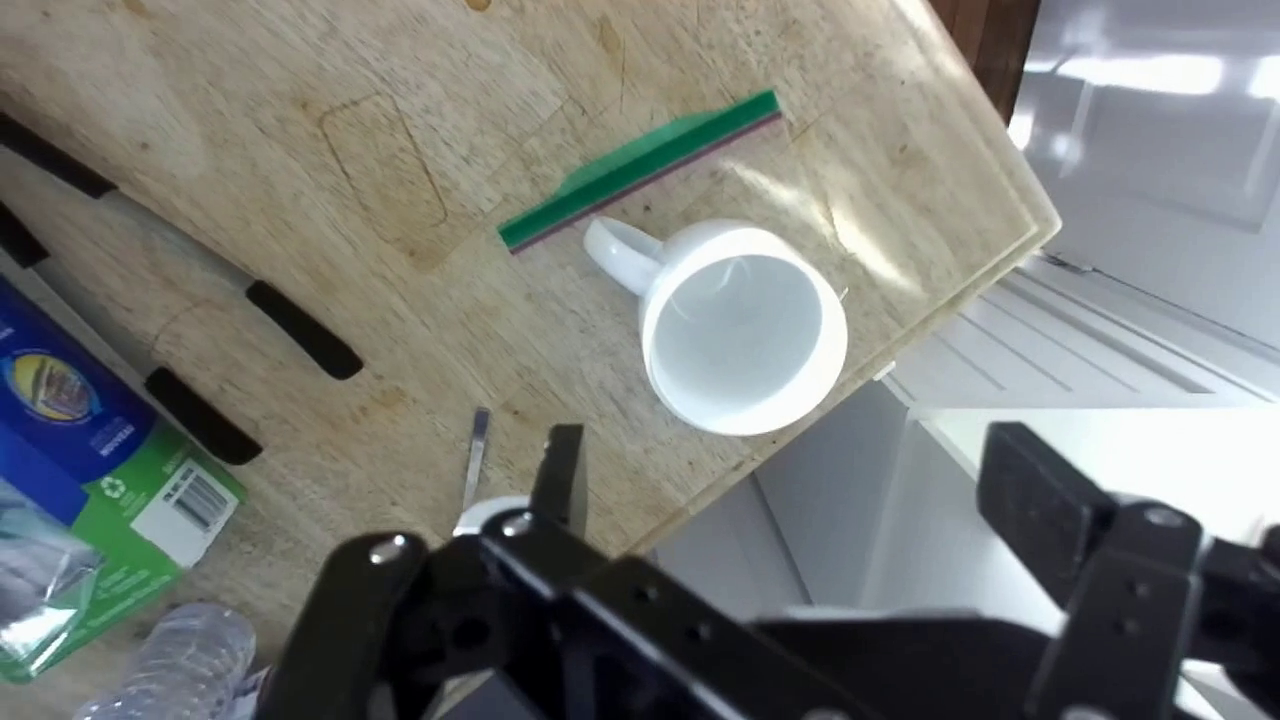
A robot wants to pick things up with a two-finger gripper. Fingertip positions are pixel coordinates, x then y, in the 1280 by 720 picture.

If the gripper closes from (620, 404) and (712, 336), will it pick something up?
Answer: Yes

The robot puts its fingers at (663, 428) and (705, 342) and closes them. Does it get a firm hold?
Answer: Yes

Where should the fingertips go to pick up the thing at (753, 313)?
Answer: [[620, 323], [802, 232]]

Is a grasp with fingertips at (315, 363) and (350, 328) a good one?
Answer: Yes

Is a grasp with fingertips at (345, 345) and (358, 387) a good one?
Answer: No

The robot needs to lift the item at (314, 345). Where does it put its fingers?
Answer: [[307, 369], [329, 299]]

